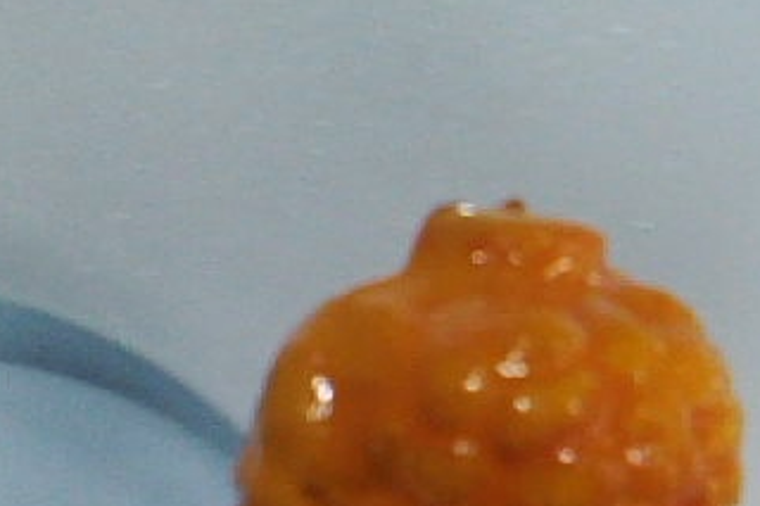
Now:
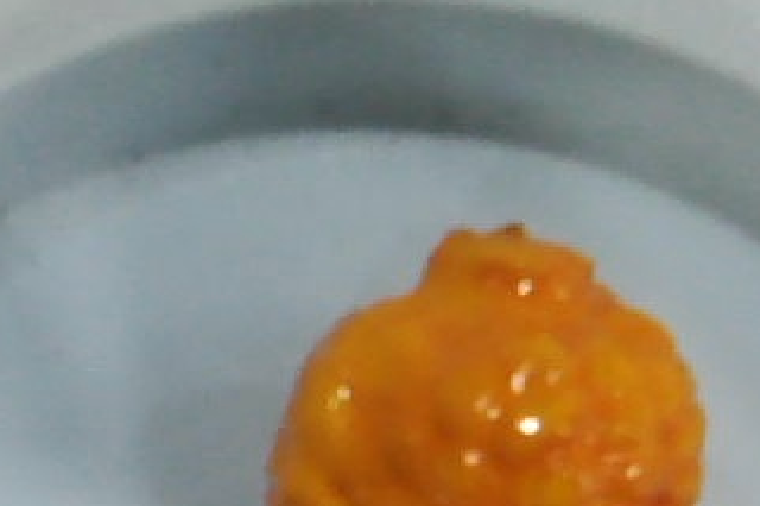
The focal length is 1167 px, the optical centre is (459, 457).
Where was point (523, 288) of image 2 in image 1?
moved
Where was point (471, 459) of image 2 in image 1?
moved
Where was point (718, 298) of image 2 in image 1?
[26, 405]
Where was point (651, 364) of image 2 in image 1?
moved
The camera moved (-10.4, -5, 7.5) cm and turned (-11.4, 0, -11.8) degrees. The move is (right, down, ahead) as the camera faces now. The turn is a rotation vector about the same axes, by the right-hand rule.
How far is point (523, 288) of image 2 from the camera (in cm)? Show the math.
Same point in image 1: it moved, so can't triangulate
Depth ~ 10.8 cm
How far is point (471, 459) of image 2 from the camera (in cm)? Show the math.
Same point in image 1: it moved, so can't triangulate
Depth ~ 10.3 cm
